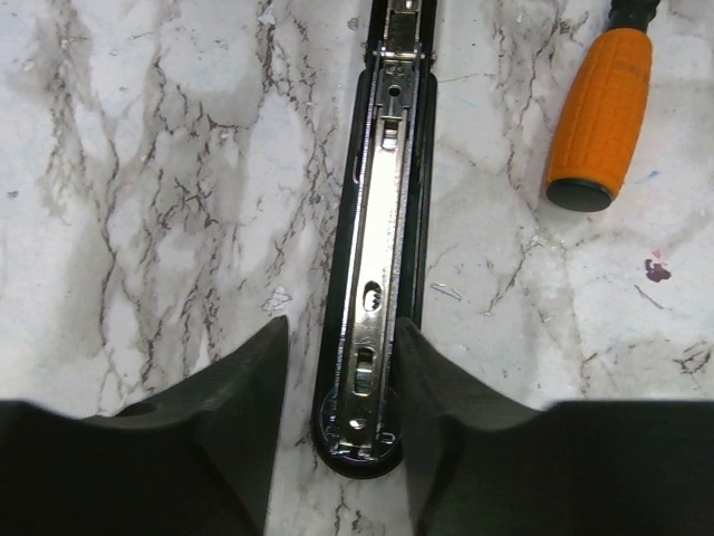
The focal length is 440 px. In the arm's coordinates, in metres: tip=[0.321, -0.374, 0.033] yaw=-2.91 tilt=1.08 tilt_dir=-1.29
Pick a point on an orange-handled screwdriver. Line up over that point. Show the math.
Orange-handled screwdriver: at (604, 112)
Where the gripper would land: (340, 328)
Offset right in the image: about 0.089 m
Offset up in the image: about 0.069 m
Image right, in the arm's axes = (cos(yaw), sin(yaw)) = (cos(-2.91), sin(-2.91)) = (-0.973, -0.230)
Image up, in the arm's axes = (-sin(yaw), cos(yaw)) = (0.230, -0.973)
Move = offset right * image right + offset up * image up = 0.089 * (-0.973, -0.230) + 0.069 * (0.230, -0.973) = (-0.071, -0.088) m
Target = tip + move = (0.321, -0.374) + (-0.071, -0.088) = (0.250, -0.462) m
Distance to move = sqrt((-0.071)^2 + (-0.088)^2) = 0.113 m
Lined up to begin with (within 0.02 m)? 0.113 >= 0.02, so no
